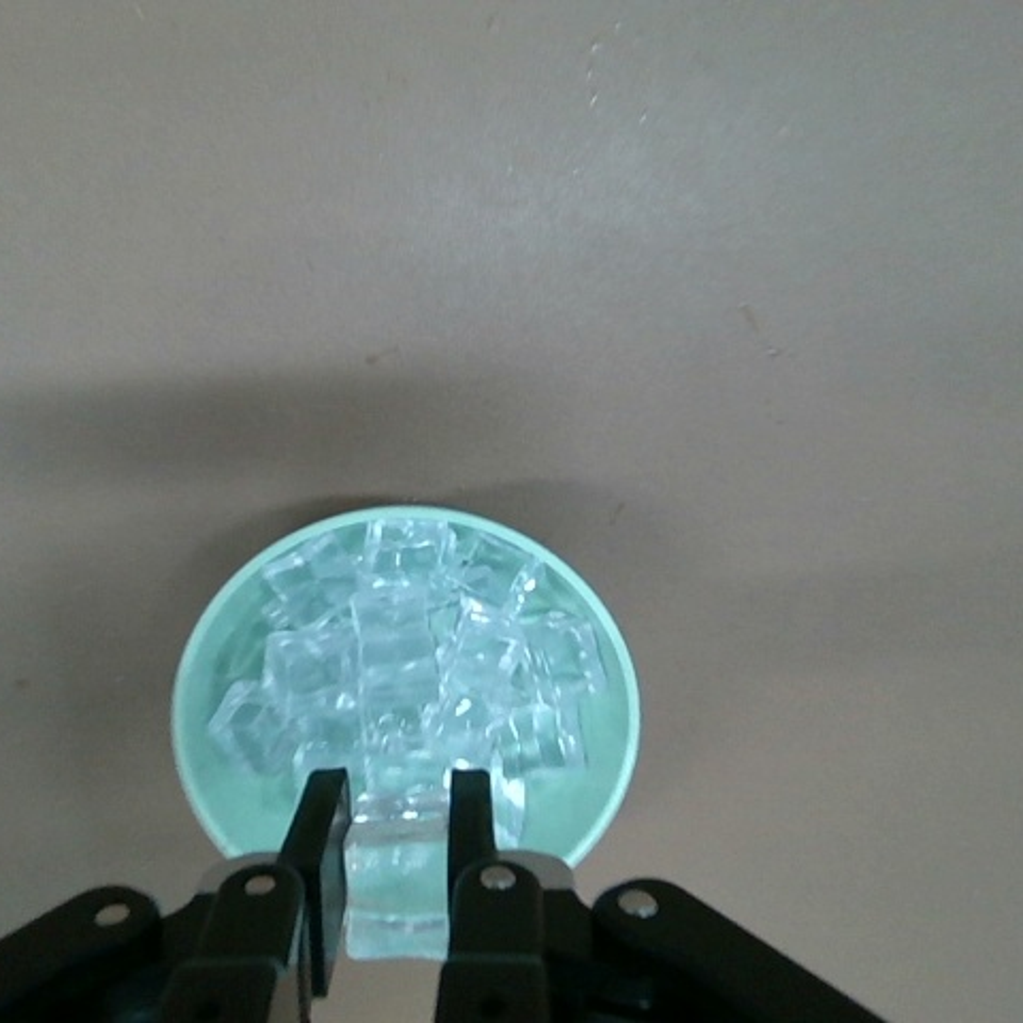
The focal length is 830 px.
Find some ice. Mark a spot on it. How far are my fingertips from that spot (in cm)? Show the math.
Where the fingertips would meet: pixel (397, 815), depth ≈ 16.4 cm
Ice: pixel (250, 729), depth ≈ 25.0 cm
Ahead = object depth − fingertip depth = 25.0 − 16.4 = 8.6 cm
Right of the fingertips ≈ -5.1 cm
Down from the fingertips ≈ 0.6 cm
Straight-line distance = √(ahead² + right² + down²) = √(8.6² + (-5.1)² + 0.6²) = 10.0 cm
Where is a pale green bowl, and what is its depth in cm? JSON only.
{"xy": [241, 808], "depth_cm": 25.2}
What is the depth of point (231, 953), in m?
0.099
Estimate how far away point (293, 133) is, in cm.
24.6
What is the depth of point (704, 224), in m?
0.256
